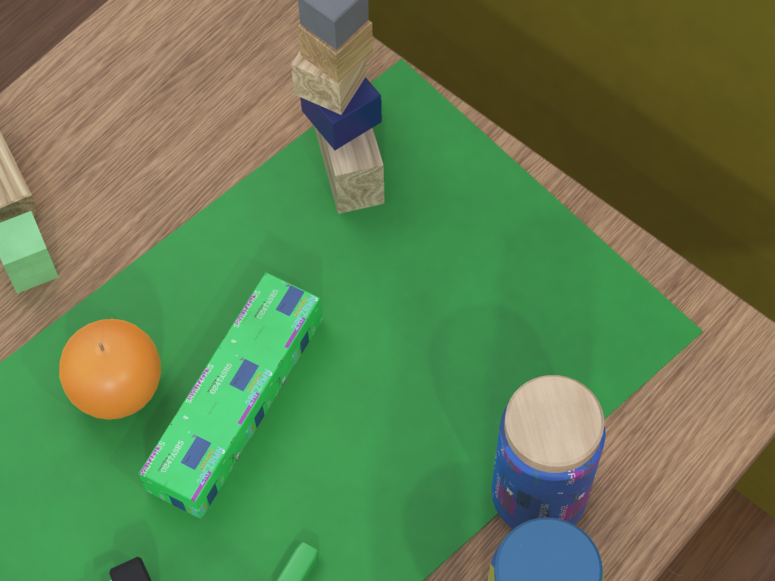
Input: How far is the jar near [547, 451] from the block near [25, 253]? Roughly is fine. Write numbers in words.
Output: forty-three centimetres
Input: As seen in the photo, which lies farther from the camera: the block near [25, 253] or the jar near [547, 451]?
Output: the block
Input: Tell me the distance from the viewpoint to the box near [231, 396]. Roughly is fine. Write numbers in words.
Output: one hundred fifteen centimetres
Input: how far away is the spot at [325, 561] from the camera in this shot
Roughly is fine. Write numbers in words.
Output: one hundred thirteen centimetres
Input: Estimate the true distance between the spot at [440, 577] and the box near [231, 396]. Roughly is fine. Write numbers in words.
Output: nineteen centimetres
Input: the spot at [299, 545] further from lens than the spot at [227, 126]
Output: no
